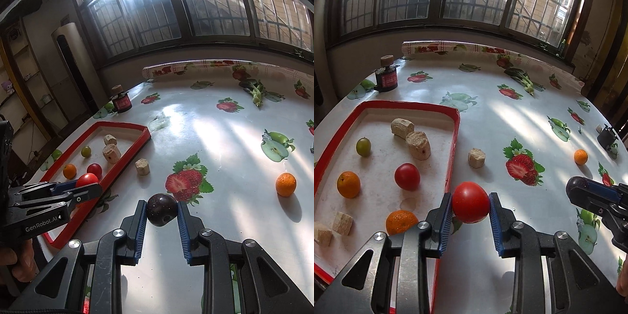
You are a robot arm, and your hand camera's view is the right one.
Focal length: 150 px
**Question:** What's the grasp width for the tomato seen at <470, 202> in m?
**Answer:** 0.028 metres

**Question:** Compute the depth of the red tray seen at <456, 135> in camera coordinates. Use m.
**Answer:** 0.208 metres

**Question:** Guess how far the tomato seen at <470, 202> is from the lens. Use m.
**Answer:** 0.103 metres

